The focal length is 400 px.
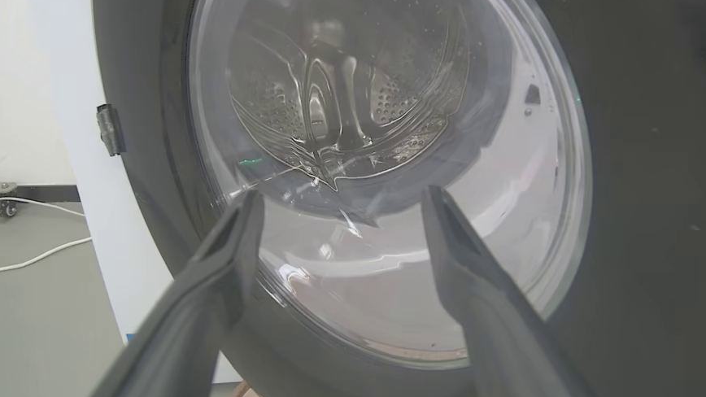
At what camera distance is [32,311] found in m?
0.756

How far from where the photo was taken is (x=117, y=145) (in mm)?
374

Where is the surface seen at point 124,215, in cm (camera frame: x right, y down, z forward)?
(-25.6, 1.9, 45.1)

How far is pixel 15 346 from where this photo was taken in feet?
2.258

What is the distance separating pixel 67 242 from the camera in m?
0.933

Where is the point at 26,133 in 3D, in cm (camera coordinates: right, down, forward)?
(-80.2, -16.0, 96.3)

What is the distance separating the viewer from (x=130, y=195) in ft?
1.432

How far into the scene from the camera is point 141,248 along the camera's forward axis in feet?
1.567

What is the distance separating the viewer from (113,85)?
34.9 cm

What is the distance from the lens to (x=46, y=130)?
965 mm

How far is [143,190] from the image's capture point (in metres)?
0.405
